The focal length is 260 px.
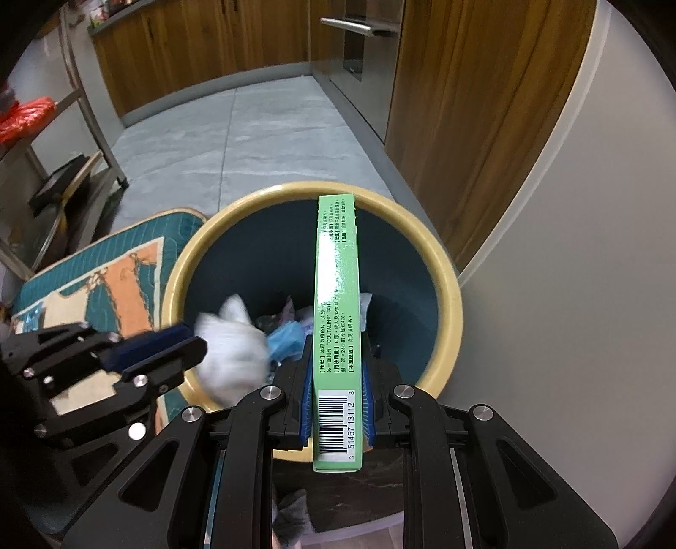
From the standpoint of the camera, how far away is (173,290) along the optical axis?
0.199m

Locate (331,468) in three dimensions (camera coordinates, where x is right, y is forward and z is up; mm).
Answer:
(-3, 78, -71)

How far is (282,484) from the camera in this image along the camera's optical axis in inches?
12.54

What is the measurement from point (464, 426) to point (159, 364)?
0.134 m

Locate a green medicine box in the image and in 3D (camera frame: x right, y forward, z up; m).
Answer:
[338, 304], at (0.000, 0.105, -0.010)

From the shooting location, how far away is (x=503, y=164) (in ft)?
0.817

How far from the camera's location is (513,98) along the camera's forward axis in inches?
7.40

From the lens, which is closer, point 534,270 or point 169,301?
point 534,270

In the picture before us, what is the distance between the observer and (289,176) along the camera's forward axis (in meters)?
0.670

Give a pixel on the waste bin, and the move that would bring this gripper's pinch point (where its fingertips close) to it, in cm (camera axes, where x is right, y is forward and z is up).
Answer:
(444, 270), offset (9.2, 8.8, 4.4)

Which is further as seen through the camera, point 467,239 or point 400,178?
point 400,178

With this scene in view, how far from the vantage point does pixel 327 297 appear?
0.106 metres

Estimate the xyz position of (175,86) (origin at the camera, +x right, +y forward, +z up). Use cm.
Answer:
(-92.6, 94.2, 109.2)

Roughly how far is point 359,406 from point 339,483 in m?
0.370

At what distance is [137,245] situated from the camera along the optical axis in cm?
25.6

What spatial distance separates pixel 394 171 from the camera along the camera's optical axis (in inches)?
22.34

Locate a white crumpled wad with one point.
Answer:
(237,350)

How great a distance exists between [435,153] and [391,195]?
0.259 meters

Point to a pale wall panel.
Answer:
[570, 295]

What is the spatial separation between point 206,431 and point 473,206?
1.276 ft

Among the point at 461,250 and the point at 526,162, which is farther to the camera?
the point at 461,250
